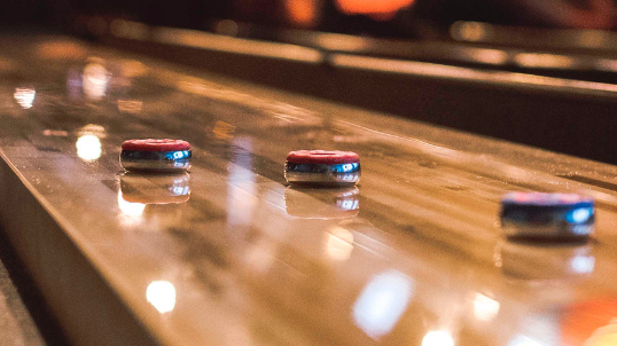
- How long is the blue puck at (546, 214) in actual size?
a. 0.11 metres b. 0.06 metres
- b
- Camera distance of the blue puck at (546, 214)?
a. 2.70 metres b. 0.36 metres c. 0.71 metres d. 1.38 metres
- d
